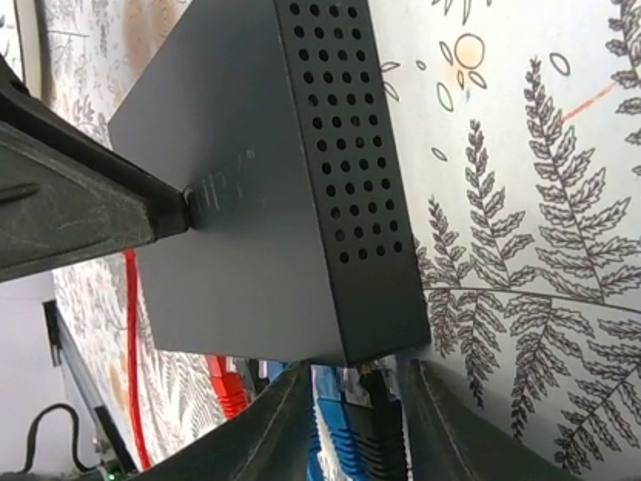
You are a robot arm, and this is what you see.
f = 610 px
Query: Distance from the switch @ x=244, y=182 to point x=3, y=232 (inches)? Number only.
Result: 3.0
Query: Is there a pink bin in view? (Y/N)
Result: N
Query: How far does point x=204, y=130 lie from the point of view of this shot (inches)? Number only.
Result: 6.9
